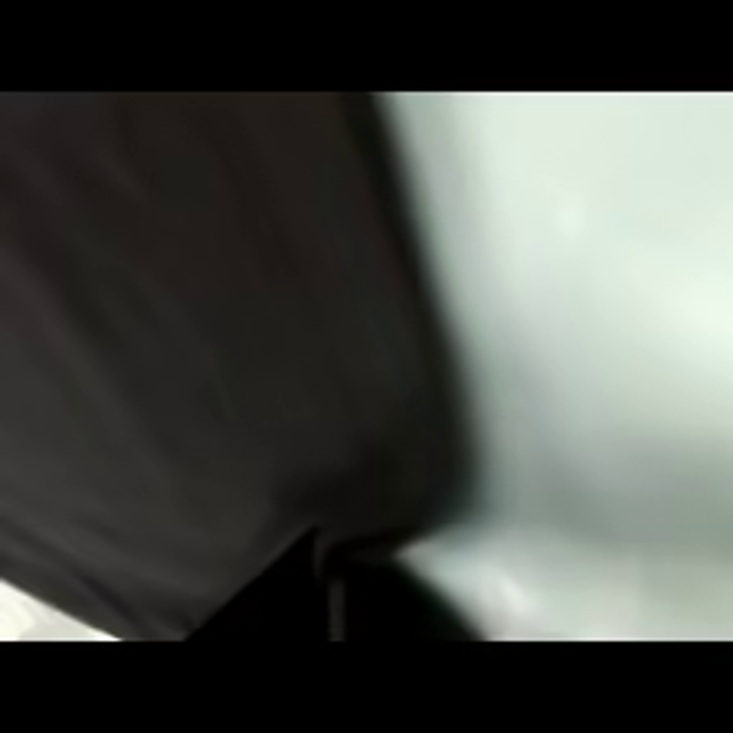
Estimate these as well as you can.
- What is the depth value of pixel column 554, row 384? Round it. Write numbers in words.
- Thirteen centimetres
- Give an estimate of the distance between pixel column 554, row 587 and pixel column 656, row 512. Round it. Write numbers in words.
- Three centimetres
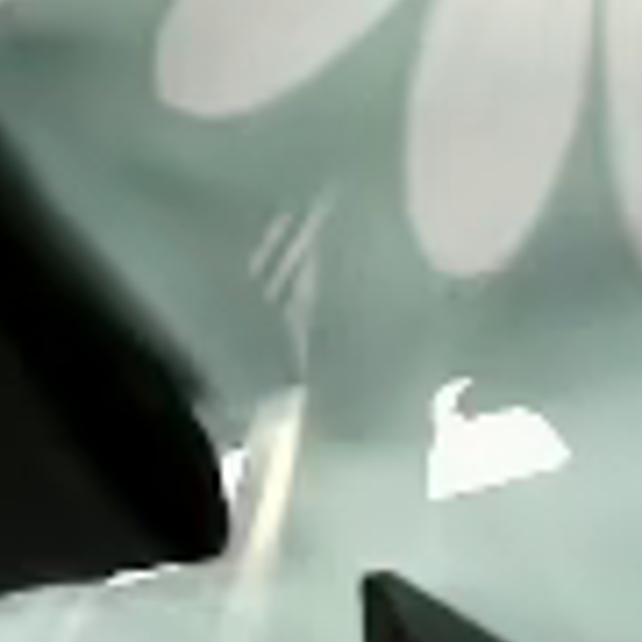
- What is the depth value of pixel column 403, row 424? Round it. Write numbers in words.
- Nineteen centimetres
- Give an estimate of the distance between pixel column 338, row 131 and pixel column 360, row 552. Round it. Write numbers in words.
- Six centimetres
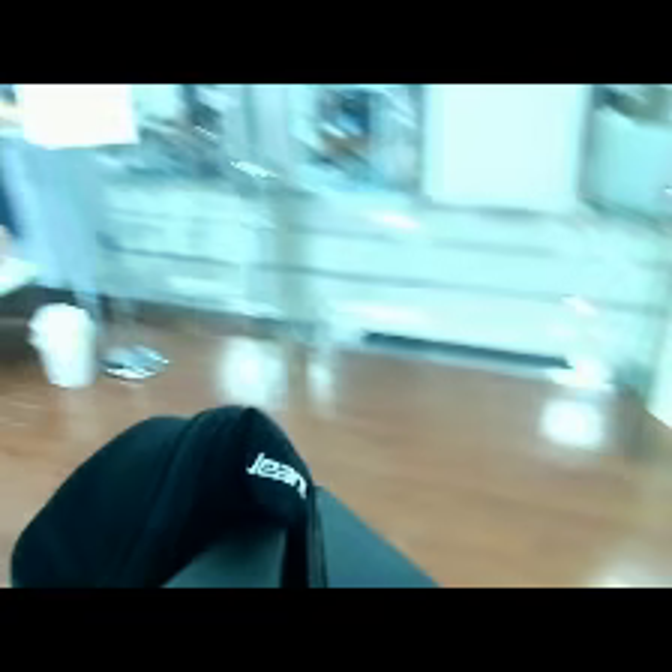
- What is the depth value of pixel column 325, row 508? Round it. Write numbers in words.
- Eighteen centimetres
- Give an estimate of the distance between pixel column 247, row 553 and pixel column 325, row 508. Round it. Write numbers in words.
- Four centimetres
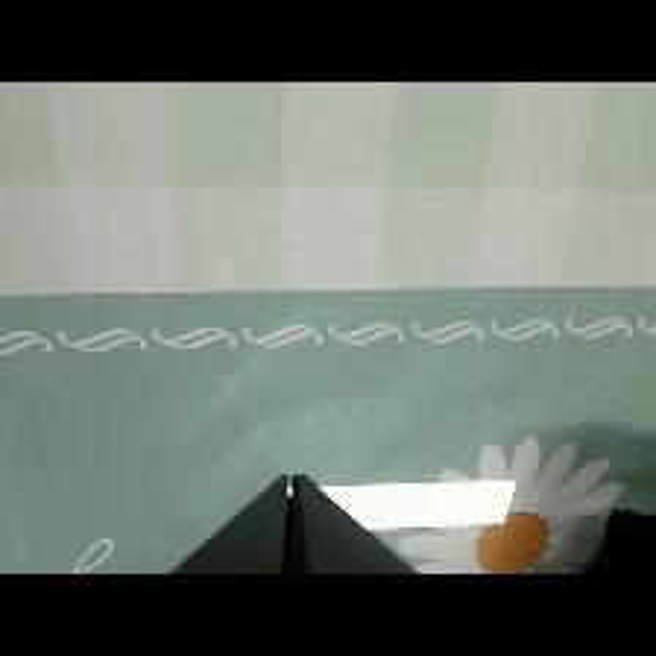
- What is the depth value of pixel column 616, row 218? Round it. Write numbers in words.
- Twenty-nine centimetres
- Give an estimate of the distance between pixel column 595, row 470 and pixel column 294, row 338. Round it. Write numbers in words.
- Eighteen centimetres
